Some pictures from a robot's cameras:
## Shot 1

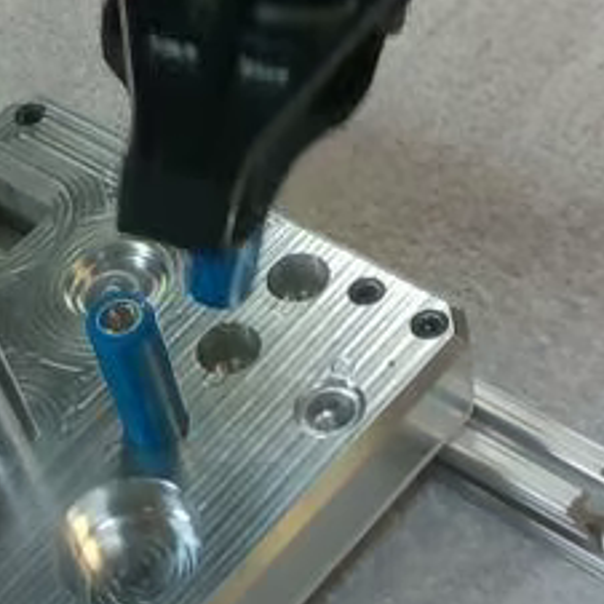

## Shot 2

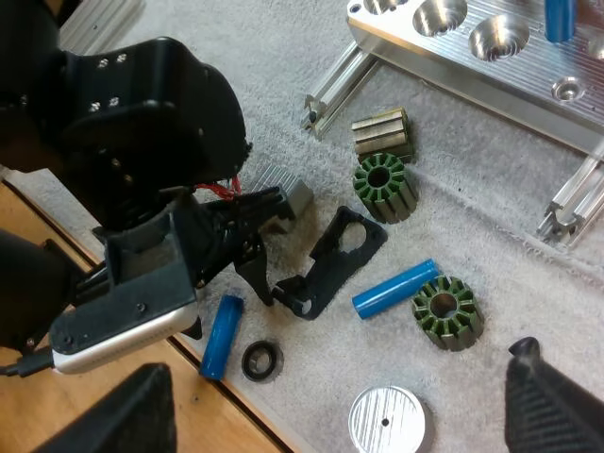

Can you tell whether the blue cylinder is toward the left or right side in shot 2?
right
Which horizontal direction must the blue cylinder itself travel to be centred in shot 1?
right
